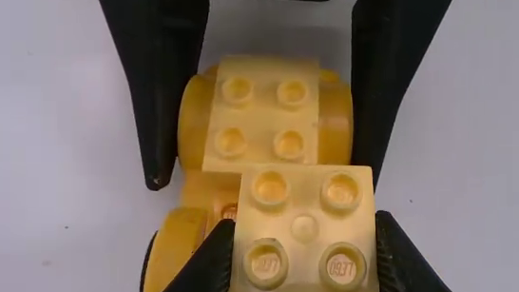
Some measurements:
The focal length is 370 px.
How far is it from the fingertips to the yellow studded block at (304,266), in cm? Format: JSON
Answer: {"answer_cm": 1.4}
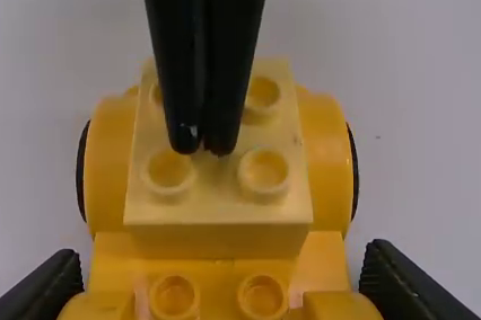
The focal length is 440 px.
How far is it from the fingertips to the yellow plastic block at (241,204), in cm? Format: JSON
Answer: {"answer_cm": 2.6}
